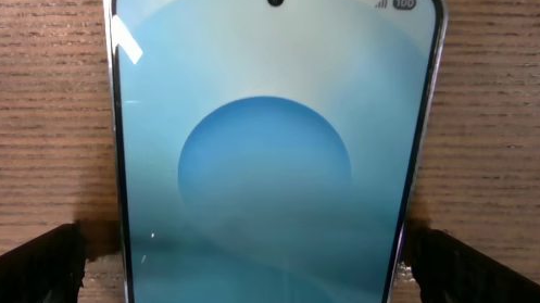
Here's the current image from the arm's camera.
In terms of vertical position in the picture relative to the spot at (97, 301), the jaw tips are further up.
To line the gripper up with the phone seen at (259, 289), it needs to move 0.2 cm right.
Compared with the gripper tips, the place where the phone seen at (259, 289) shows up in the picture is lower.
